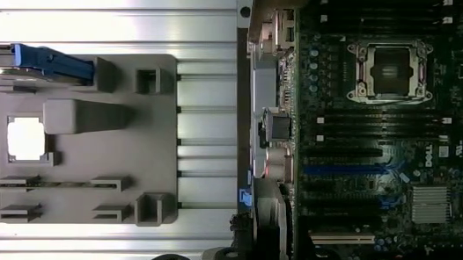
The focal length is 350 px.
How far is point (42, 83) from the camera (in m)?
0.413
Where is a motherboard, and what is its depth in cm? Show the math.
Pixel: (393, 97)
Opposite edges: (393, 251), (395, 0)
Size in pixels = √((395 - 393)² + (251 - 0)²) = 251 px
Actual size ≈ 30.0 cm
Distance from the camera = focal length · actual size / size in pixels = 350 · 30.0 / 251 = 41.8 cm
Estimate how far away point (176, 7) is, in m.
0.421
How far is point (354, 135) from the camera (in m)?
0.410
